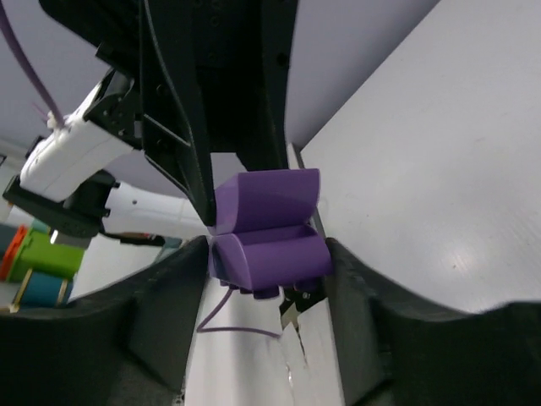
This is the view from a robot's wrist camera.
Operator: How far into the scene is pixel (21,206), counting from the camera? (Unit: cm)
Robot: about 41.2 cm
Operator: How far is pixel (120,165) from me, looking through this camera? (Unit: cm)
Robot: about 74.4 cm
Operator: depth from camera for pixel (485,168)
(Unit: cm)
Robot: about 39.3 cm
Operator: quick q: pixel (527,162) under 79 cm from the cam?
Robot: yes
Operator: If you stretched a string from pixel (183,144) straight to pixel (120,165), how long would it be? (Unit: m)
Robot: about 0.662 m
